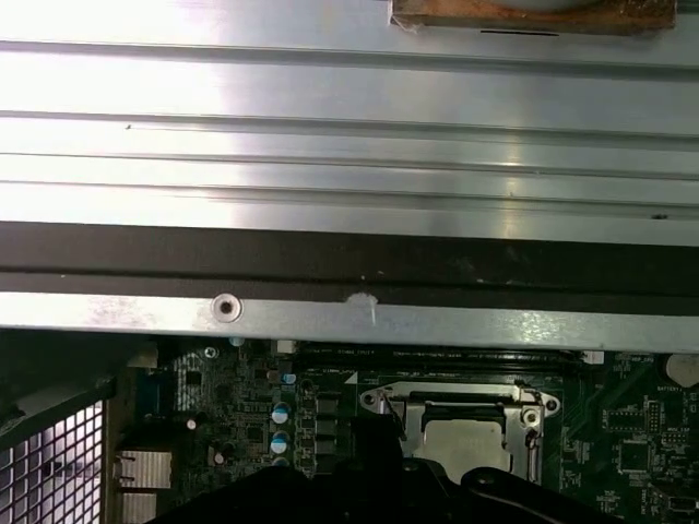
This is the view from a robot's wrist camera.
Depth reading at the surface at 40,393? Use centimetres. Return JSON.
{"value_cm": 12.2}

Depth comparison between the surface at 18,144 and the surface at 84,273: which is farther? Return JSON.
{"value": "surface at 18,144"}

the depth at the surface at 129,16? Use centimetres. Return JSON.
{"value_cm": 24.6}

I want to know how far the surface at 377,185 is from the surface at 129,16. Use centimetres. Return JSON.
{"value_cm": 17.2}

